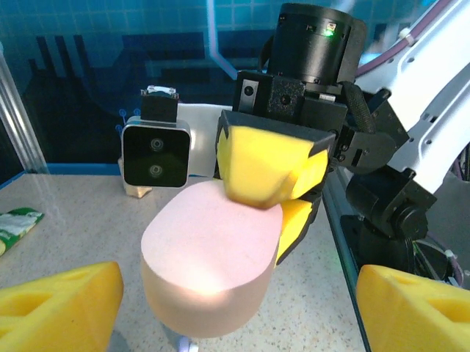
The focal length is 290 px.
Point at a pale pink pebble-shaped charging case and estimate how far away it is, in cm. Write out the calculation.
Position in the image: (209, 246)
Opposite edges: (176, 331), (230, 200)
Apparent size = sqrt((230 - 176)^2 + (331 - 200)^2) = 142 px
Physical size: about 4.2 cm
Depth = focal length * physical size / apparent size = 290 * 4.2 / 142 = 8.6 cm
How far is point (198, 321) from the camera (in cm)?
7.4
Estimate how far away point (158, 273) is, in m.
0.07
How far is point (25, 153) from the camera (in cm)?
71.9
